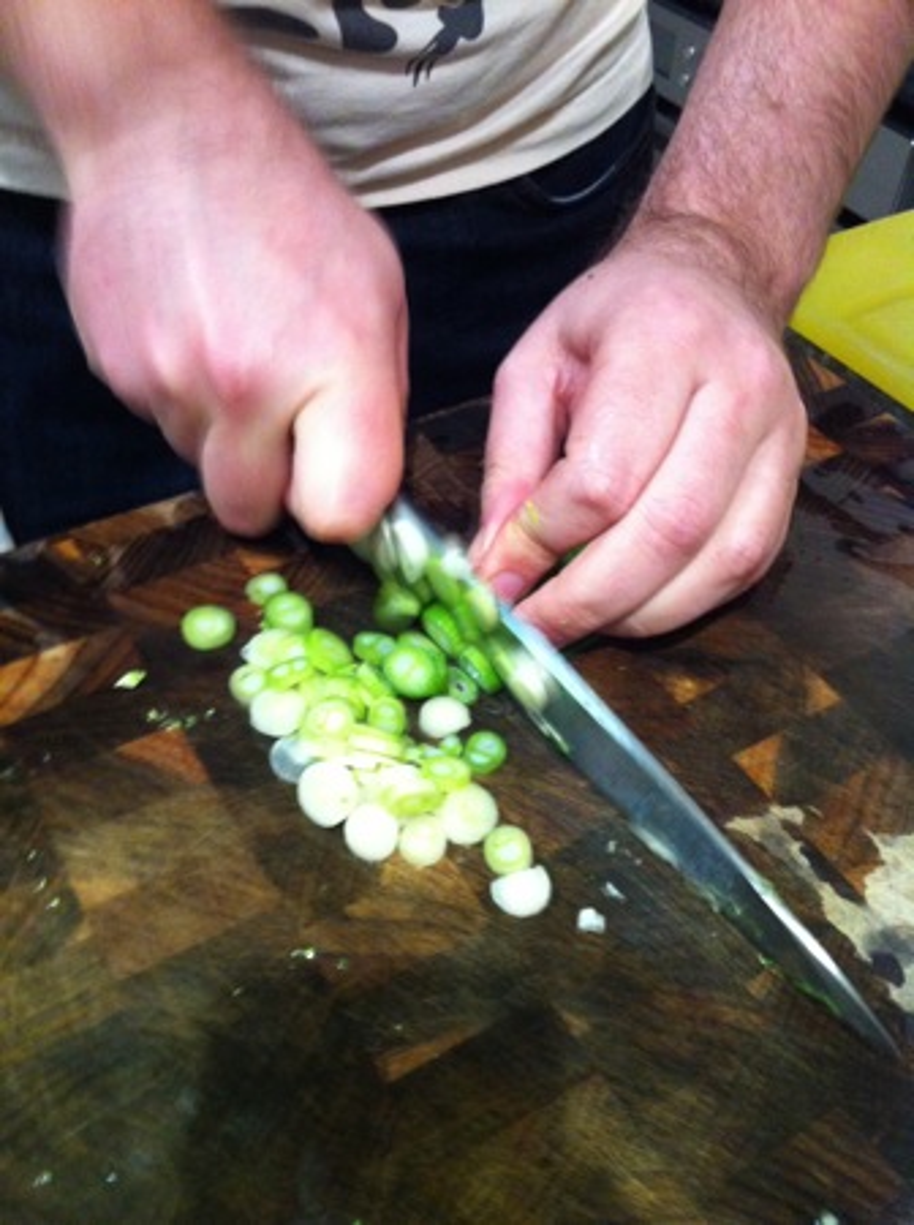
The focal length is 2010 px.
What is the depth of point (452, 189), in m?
0.741
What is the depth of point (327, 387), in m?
0.564
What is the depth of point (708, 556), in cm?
63.9
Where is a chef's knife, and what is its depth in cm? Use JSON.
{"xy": [632, 777], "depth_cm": 60.4}
